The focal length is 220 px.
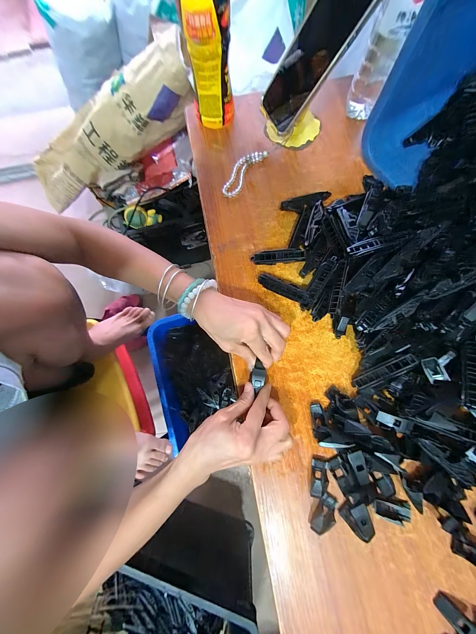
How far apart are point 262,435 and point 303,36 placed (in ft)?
2.035

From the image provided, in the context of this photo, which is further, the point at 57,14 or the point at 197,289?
the point at 57,14

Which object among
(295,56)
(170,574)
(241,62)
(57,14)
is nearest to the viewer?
(295,56)

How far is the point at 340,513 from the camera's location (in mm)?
258

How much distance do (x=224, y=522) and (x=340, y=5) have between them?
1219mm

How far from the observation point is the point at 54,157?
78.7 centimetres

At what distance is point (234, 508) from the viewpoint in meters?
0.790

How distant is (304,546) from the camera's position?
0.254 metres

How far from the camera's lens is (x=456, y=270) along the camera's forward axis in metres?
0.259

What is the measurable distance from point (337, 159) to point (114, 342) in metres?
0.577

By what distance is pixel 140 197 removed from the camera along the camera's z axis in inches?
26.67

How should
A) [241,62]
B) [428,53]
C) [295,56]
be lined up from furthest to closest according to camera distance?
[241,62]
[295,56]
[428,53]

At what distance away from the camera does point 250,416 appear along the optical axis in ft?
0.809

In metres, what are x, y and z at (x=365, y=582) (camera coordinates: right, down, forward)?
(0.144, 0.300, 0.246)

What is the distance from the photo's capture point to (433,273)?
261 millimetres

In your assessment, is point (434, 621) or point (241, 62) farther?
point (241, 62)

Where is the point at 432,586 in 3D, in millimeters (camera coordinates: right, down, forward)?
(217, 301, 243)

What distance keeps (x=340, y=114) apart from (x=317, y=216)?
244mm

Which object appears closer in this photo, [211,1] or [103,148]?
[211,1]

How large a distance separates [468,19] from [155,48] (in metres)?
0.587

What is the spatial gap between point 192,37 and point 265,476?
578 millimetres

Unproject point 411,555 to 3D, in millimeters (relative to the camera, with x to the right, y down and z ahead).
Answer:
(199, 274, 250)

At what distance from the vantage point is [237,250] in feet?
1.129
